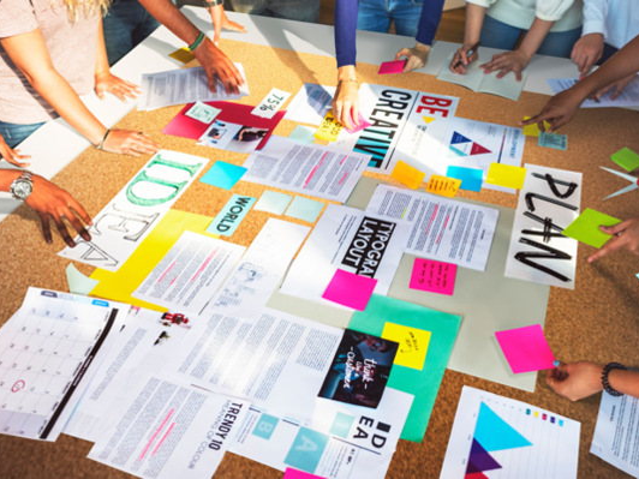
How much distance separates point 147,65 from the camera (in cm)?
146

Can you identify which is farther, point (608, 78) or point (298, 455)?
point (608, 78)

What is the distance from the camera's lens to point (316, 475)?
2.15 ft

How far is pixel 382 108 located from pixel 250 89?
1.28 ft

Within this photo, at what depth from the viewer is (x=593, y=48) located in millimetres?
1312

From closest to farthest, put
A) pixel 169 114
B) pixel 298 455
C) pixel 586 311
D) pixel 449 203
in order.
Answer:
pixel 298 455 < pixel 586 311 < pixel 449 203 < pixel 169 114

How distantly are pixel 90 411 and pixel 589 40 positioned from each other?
1524 mm

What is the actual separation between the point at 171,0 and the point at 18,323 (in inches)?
43.2

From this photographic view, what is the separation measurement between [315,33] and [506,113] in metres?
0.71

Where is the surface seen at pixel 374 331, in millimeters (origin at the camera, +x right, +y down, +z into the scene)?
(94, 159, 802)

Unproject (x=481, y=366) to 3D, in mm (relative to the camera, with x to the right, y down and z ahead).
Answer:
(265, 209, 761)

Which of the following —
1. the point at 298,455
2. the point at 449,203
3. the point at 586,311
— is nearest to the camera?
the point at 298,455

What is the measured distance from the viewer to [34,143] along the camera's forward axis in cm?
119

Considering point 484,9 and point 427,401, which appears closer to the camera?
point 427,401

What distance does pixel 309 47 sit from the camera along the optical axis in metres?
1.51

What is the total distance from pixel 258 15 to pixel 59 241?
1.15 meters

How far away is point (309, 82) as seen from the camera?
1380 mm

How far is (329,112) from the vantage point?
1273mm

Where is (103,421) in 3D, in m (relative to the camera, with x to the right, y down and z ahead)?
(-0.33, 0.28, 0.72)

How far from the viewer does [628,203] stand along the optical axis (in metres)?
1.00

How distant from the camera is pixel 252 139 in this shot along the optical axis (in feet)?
3.92

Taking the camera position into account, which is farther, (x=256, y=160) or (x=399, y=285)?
(x=256, y=160)

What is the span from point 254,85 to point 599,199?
954 millimetres
